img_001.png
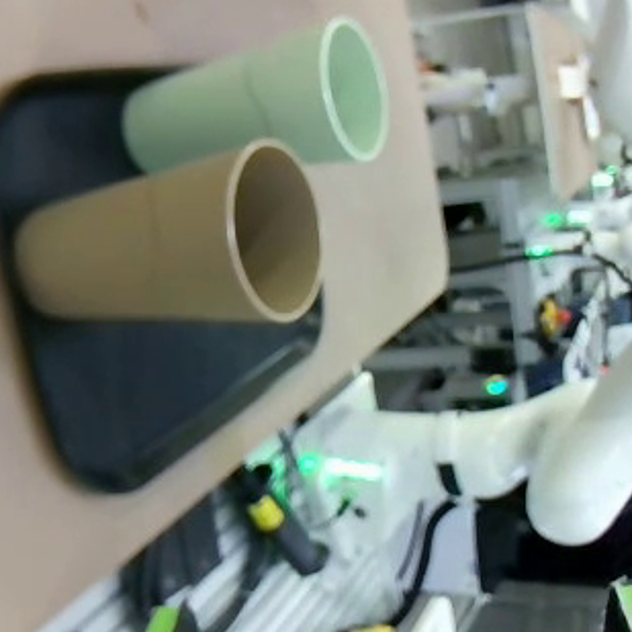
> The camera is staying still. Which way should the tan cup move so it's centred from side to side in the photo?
Right
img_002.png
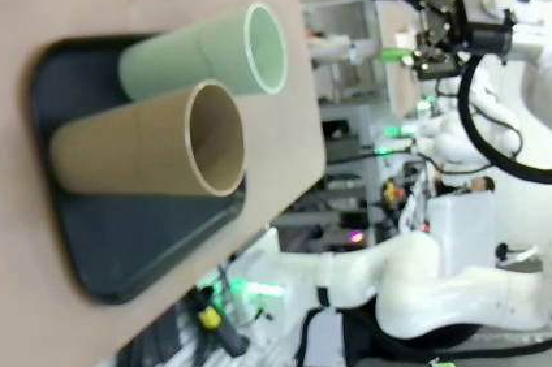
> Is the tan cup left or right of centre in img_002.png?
Left
